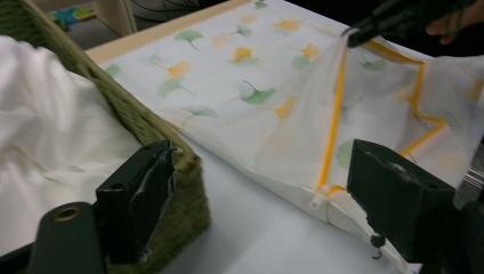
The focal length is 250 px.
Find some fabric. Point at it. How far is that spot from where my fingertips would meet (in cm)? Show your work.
Where the fingertips would meet: at (263, 153), depth ≈ 11.4 cm
Fabric: at (256, 82), depth ≈ 40.2 cm
Forward = object depth - fingertip depth = 40.2 - 11.4 = 28.8 cm
Right of the fingertips ≈ 1.3 cm
Down from the fingertips ≈ -9.6 cm
Total distance = √(forward² + right² + down²) = √(28.8² + 1.3² + (-9.6)²) = 30.4 cm
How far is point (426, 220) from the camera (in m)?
0.065
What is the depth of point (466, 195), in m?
0.279
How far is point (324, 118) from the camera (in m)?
0.351
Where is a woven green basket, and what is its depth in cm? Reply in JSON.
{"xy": [178, 225], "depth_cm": 19.4}
